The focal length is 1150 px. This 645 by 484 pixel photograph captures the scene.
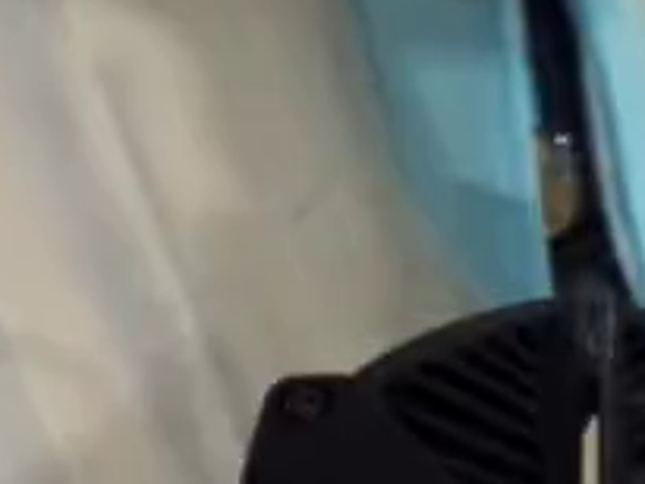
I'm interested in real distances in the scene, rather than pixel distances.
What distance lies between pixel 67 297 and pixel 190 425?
0.209ft

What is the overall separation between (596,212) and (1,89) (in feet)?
0.632

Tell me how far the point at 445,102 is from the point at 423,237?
9.0 centimetres

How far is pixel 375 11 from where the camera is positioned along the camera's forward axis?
351mm

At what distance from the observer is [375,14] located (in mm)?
351

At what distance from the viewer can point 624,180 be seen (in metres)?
0.328

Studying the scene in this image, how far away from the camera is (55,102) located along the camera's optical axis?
0.387m

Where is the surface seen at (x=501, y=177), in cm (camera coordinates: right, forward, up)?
(5.1, 32.5, 1.8)

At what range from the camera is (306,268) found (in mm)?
415

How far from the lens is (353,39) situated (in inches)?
15.28

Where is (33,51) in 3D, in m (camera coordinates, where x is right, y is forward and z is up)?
(-0.086, 0.381, 0.059)

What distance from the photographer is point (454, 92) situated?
0.330 metres

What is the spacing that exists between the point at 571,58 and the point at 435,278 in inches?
4.73

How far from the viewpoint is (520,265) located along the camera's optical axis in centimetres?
33.8

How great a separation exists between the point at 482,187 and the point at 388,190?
7.7 centimetres

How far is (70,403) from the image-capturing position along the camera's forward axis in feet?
1.391

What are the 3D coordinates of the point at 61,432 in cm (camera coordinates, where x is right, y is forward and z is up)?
(-8.7, 42.7, -6.5)

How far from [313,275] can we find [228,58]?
8.1cm
